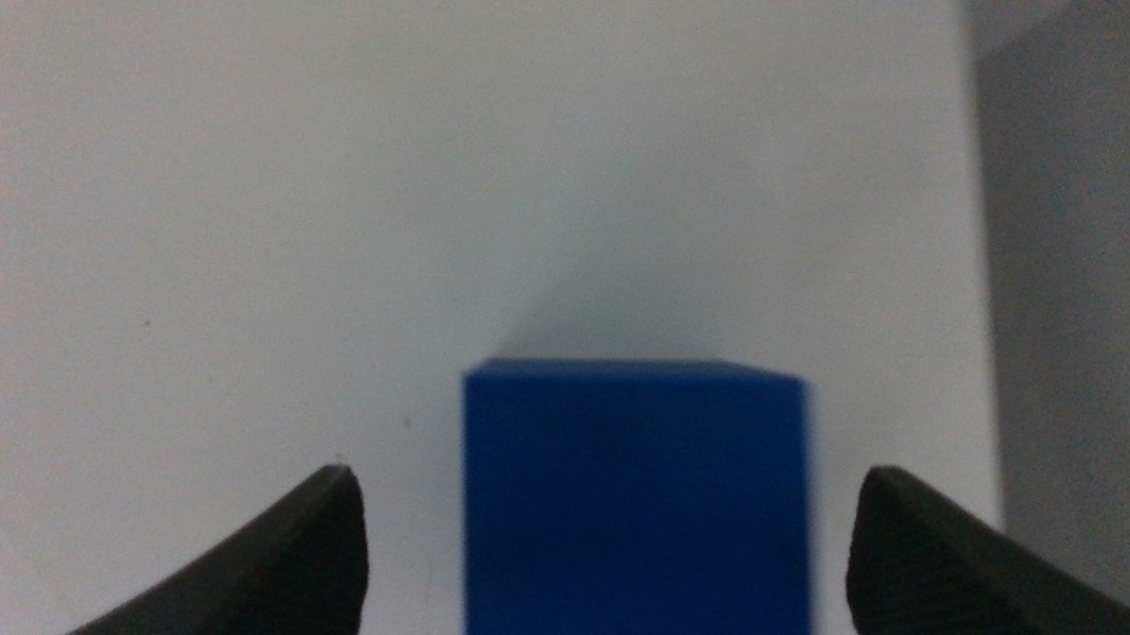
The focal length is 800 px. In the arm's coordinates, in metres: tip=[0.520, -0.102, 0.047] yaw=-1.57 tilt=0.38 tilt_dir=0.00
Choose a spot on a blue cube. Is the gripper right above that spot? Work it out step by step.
Blue cube: pixel (638, 500)
Spot straight below the gripper: (609, 526)
Offset right in the image ≈ 0.004 m
Offset up in the image ≈ 0.004 m
Image right, in the arm's axes = (cos(yaw), sin(yaw)) = (cos(-1.57), sin(-1.57)) = (0.001, -1.000)
Image up, in the arm's axes = (-sin(yaw), cos(yaw)) = (1.000, 0.001)
Move = offset right * image right + offset up * image up = 0.004 * (0.001, -1.000) + 0.004 * (1.000, 0.001) = (0.004, -0.004) m
Goal = tip + move = (0.520, -0.102) + (0.004, -0.004) = (0.524, -0.106) m
Length of the move = sqrt(0.004^2 + (-0.004)^2) = 0.006 m
Lined up (within 0.02 m)? 0.006 < 0.02, so yes
